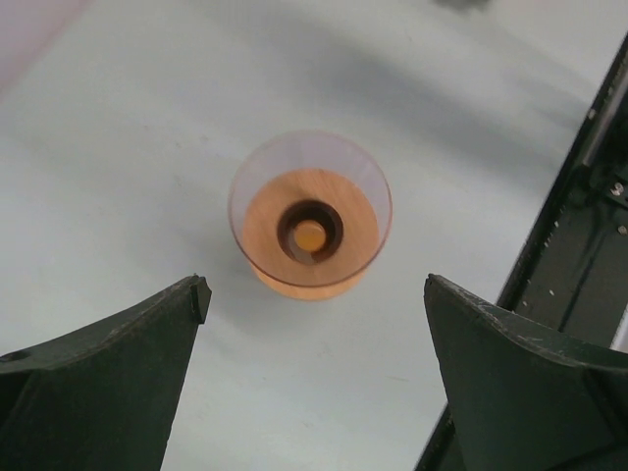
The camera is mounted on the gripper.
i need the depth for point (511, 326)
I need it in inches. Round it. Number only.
4
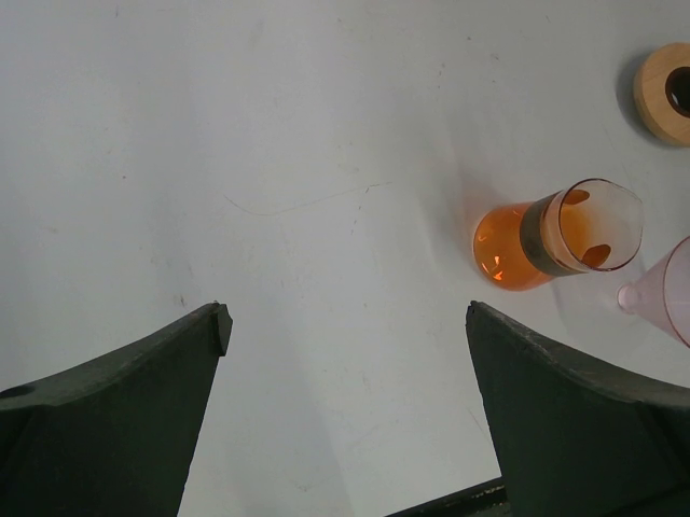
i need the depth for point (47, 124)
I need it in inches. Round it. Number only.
15
